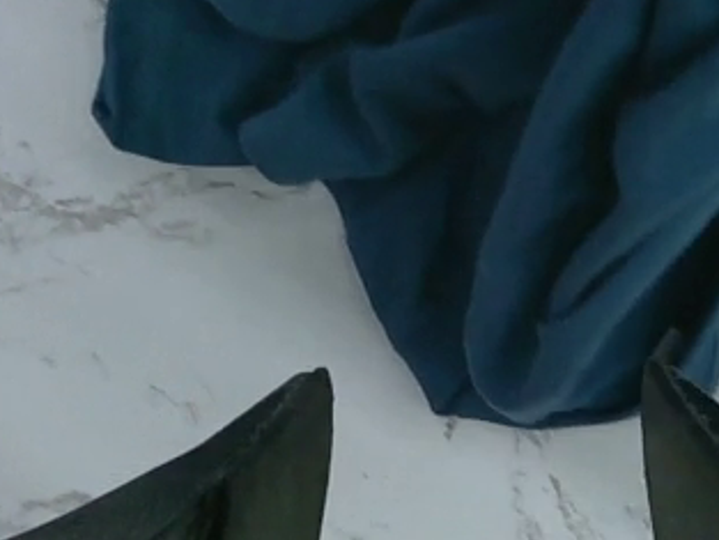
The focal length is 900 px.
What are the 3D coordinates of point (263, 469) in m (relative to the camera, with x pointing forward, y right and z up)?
(0.108, -0.011, -0.023)

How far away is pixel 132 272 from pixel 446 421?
10.4 centimetres

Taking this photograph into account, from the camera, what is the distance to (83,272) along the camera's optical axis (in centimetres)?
28.4

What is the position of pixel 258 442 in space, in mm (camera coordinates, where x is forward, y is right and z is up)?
(112, -12, -21)

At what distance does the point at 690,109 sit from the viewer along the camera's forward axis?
14.1 centimetres

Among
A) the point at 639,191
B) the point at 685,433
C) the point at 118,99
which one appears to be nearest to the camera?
the point at 685,433

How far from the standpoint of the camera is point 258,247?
0.887 ft

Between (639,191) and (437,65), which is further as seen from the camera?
(437,65)

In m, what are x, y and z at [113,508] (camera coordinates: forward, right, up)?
(0.094, -0.024, -0.024)

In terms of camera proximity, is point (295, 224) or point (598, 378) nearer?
point (598, 378)

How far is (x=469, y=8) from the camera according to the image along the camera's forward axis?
0.189 m

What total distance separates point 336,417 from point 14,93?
13.3cm

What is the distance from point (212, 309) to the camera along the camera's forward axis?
277 mm

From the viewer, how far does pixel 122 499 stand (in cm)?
9.8

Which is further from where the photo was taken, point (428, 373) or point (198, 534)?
point (428, 373)

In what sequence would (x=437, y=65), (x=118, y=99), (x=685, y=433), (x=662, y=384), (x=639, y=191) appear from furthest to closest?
(x=118, y=99)
(x=437, y=65)
(x=639, y=191)
(x=662, y=384)
(x=685, y=433)

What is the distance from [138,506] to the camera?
0.094m

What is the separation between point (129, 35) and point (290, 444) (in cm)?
16.4

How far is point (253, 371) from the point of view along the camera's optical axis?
10.94 inches

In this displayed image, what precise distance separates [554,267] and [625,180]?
3.1cm

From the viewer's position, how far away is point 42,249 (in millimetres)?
286

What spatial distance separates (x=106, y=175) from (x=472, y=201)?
0.360 ft
